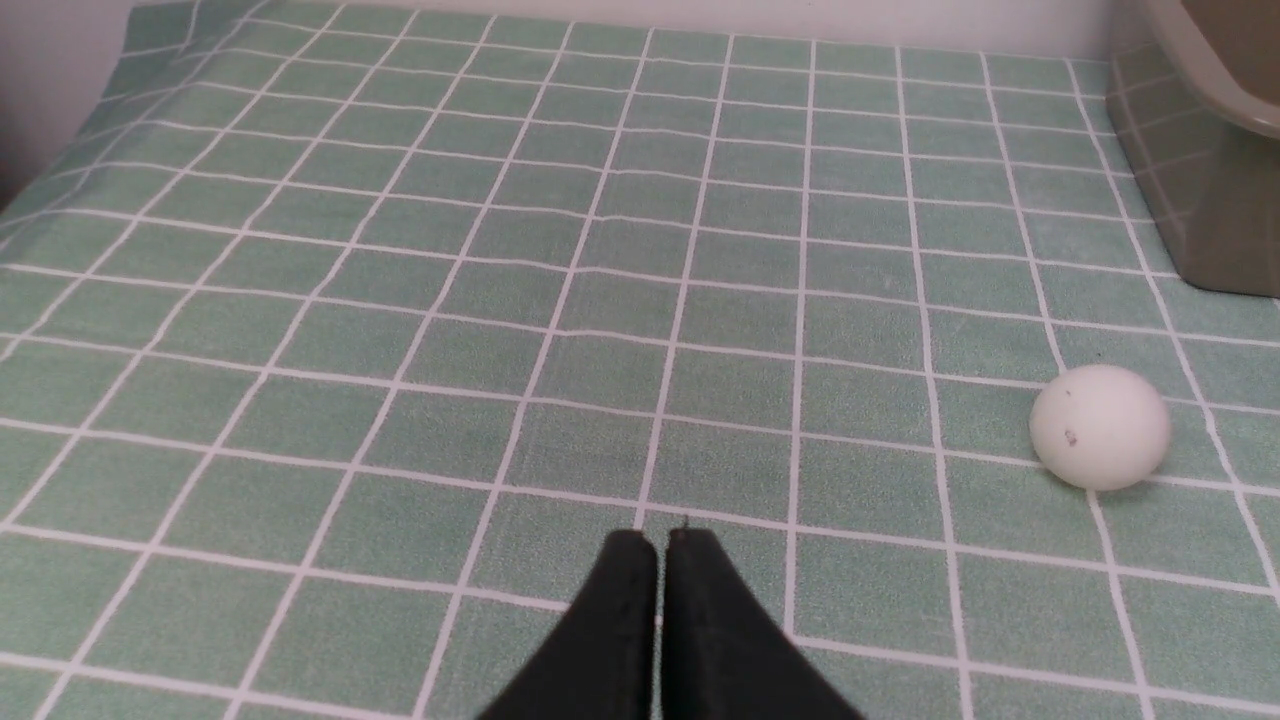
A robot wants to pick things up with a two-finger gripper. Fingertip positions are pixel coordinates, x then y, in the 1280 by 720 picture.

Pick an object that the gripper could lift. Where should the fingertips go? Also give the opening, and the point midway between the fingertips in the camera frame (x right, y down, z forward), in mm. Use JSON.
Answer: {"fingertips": [[997, 403], [1185, 496]], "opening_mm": 62, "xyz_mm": [146, 25, 300]}

